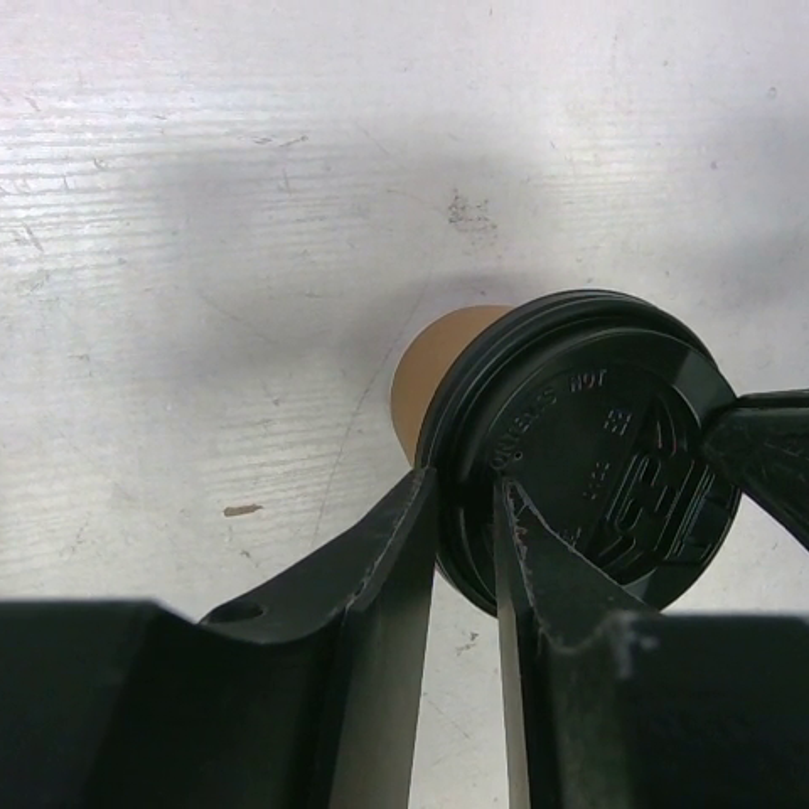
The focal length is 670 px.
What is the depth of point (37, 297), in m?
0.19
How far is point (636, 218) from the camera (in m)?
0.26
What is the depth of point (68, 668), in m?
0.03
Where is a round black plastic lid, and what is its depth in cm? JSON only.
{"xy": [583, 396], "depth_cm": 15.3}
